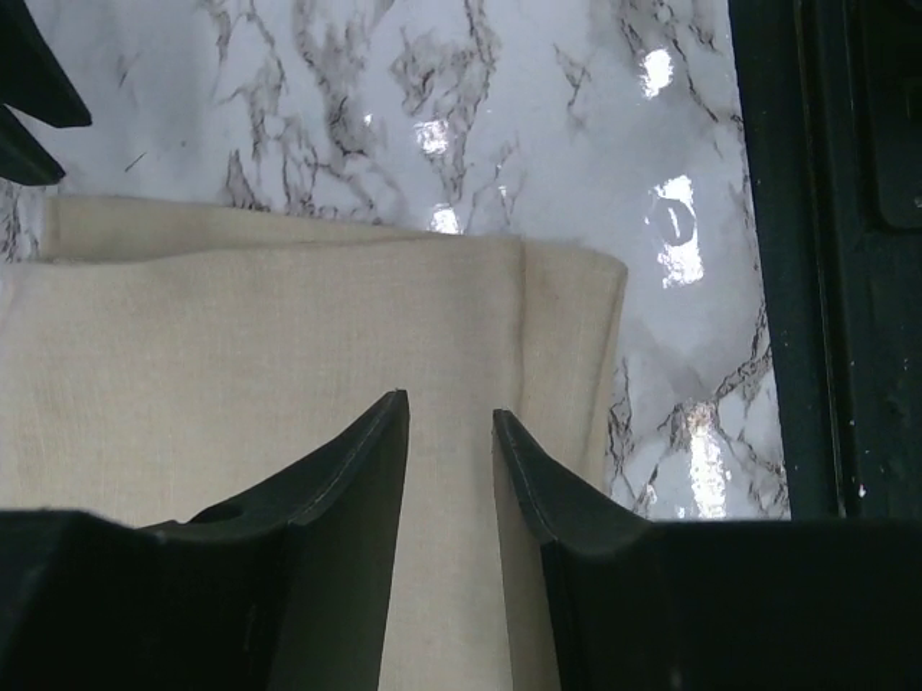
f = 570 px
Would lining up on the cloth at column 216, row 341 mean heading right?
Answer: nope
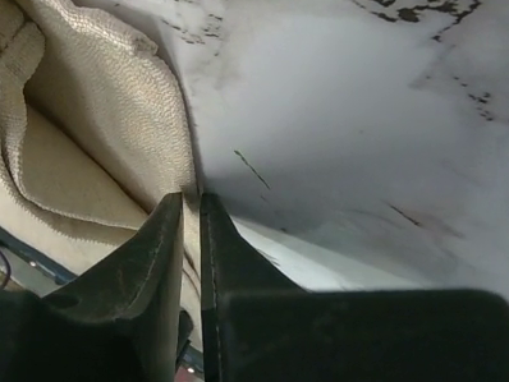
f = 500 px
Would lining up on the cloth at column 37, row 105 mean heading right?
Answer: nope
